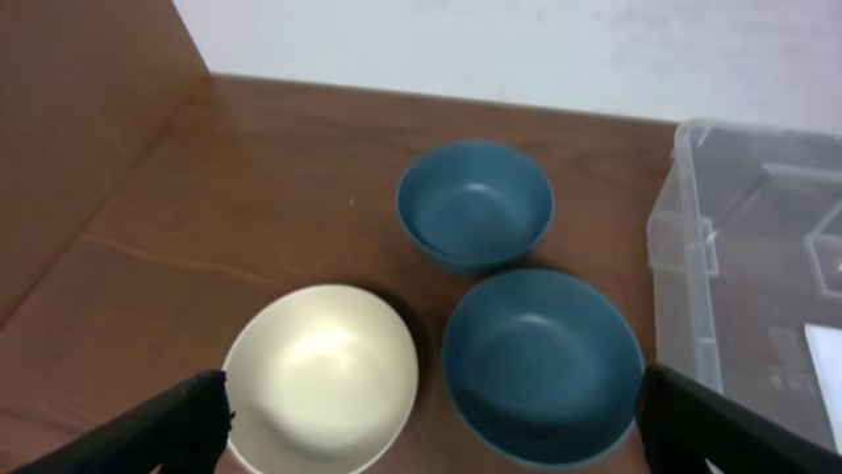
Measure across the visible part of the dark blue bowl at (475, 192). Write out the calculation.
Real span ≈ 15.7 cm
Edge pixels: (426, 253), (524, 155)
Apparent span = √((524 - 426)² + (253 - 155)²) = 139 px
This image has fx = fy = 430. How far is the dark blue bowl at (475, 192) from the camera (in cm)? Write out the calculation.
Distance from the camera = focal length × real span / apparent span = 430 × 15.7 / 139 = 48.6 cm
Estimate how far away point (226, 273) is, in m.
0.496
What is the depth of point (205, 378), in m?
0.088
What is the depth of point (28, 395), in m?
0.428
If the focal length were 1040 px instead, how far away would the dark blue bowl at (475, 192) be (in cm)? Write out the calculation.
Distance from the camera = focal length × real span / apparent span = 1040 × 15.7 / 139 = 117.5 cm
